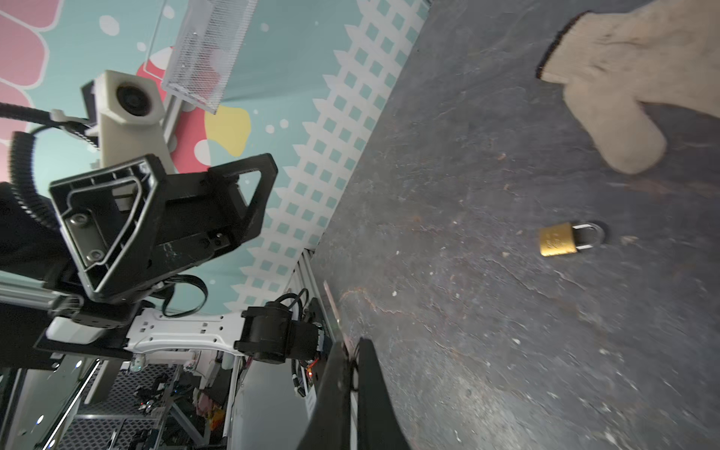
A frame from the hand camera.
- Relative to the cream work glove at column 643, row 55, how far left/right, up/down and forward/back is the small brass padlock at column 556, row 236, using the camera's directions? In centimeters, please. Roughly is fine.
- 7 centimetres to the left, 14 centimetres down, 1 centimetre forward
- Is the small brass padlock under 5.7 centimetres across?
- yes
